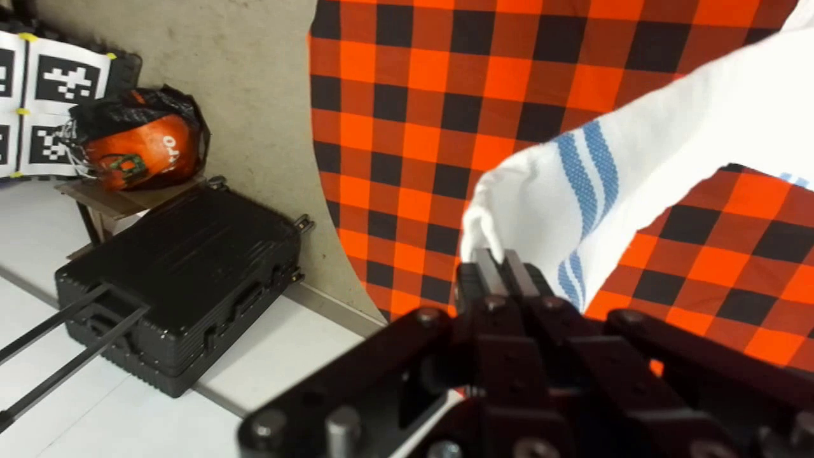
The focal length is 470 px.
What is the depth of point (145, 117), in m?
1.543
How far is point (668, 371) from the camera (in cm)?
11.2
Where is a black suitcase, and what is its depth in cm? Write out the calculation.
Location: (185, 274)
Endpoints: (136, 222), (243, 332)
Size in the image = √((243 - 136)² + (332 - 222)²) = 153 px
Physical size ≈ 47.2 cm
Distance from the camera = focal length · physical size / size in the image = 470 · 47.2 / 153 = 145.0 cm
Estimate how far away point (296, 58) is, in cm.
138.9
